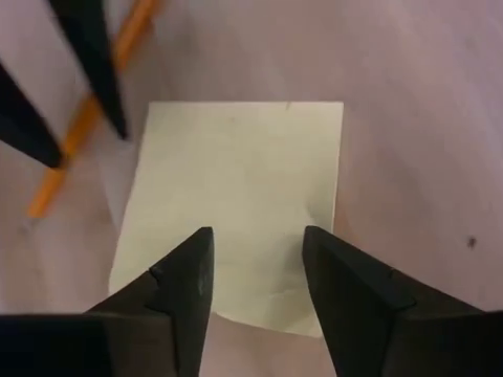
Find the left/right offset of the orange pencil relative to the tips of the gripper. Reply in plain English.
52 mm to the left, more or less.
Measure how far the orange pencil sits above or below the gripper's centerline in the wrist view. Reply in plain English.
Just 70 mm up.
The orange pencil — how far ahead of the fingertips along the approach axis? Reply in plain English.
About 66 mm along the axis.
